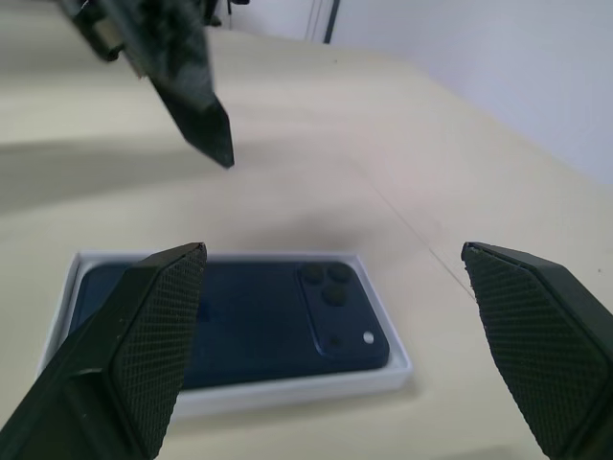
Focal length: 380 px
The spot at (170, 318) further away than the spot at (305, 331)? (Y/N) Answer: N
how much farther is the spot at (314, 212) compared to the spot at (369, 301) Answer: about 81 mm
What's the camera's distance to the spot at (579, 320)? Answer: about 63 mm
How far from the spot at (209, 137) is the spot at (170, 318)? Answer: about 118 mm
